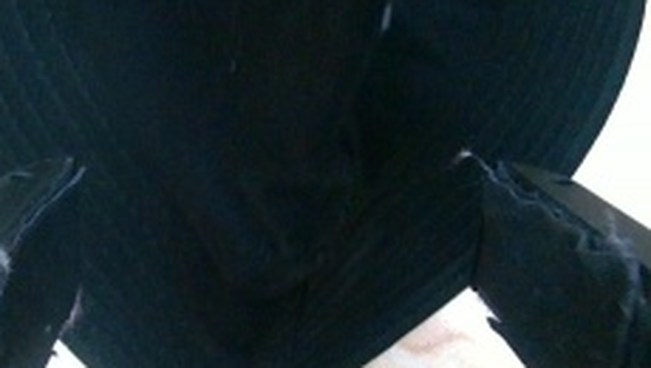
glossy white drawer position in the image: Not in the image.
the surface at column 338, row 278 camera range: 18.0 cm.
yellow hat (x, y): Can't see any yellow hat.
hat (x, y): column 256, row 46
